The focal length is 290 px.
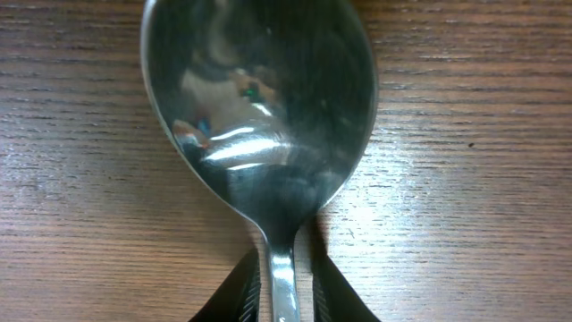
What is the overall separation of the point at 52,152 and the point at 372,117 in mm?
82

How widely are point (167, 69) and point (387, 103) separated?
4.9cm

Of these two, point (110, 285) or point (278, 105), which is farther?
point (110, 285)

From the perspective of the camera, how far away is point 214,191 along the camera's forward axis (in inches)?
2.94

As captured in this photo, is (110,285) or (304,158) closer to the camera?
(304,158)

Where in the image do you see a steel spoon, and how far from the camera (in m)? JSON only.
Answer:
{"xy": [259, 98], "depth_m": 0.063}

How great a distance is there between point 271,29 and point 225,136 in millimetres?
25

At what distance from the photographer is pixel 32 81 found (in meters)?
0.07

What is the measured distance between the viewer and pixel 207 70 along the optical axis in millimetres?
60

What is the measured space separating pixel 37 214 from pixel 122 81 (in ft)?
0.18

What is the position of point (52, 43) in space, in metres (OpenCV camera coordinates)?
(-0.050, -0.025, 0.061)

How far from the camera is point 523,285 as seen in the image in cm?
10.0

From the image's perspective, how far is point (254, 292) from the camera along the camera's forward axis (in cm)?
8.1

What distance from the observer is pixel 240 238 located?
0.09 metres

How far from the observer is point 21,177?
8.0cm

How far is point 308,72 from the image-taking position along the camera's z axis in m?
0.06

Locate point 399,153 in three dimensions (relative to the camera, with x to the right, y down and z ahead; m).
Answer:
(0.029, -0.002, 0.074)

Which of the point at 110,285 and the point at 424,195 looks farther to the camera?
the point at 110,285
